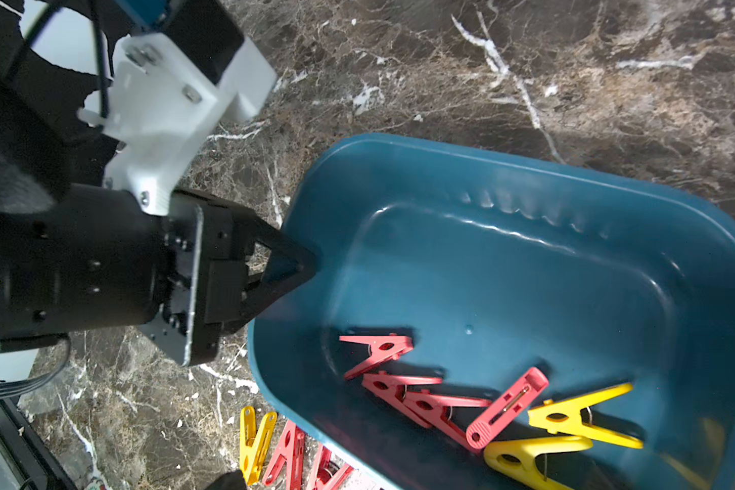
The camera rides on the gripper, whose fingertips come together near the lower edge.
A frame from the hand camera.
Is the storage box located at [510, 254] on the gripper's right or left side? The storage box located at [510, 254]? right.
What's the along-axis gap between the gripper tips and the storage box located at [510, 254]? I'd say 15.2 centimetres.
The storage box located at [510, 254] relative to the end effector axis, up/down, as seen from the wrist camera? Nudge it 0.7 centimetres up.
